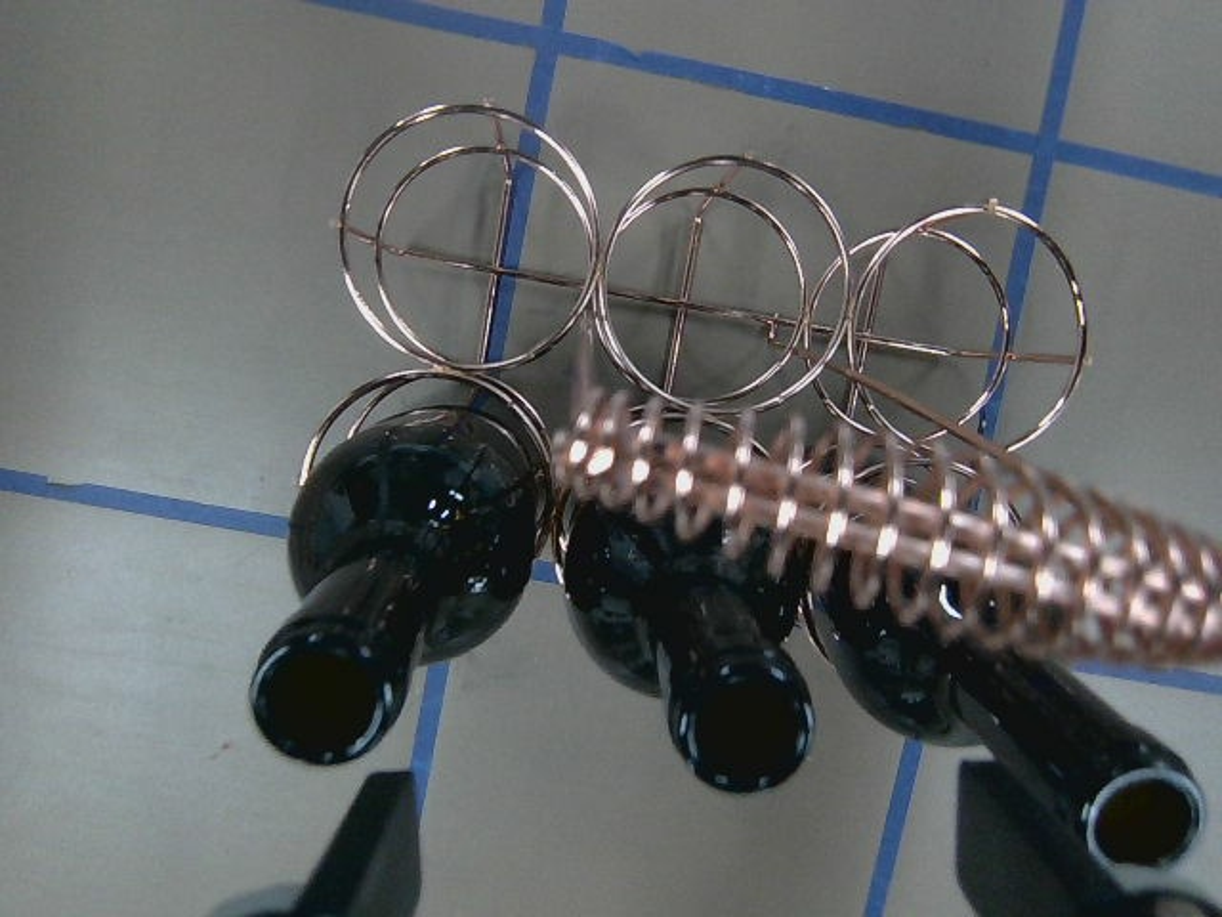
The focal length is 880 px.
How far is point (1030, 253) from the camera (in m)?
0.414
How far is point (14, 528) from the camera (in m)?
0.402
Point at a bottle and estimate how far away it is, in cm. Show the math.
Pixel: (413, 526)
Opposite edges: (290, 561), (511, 613)
Size in the image = √((511 − 290)² + (613 − 561)²) = 227 px
Actual size ≈ 6.3 cm
Distance = focal length × actual size / size in the image = 880 × 6.3 / 227 = 24.4 cm
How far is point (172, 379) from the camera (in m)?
0.399
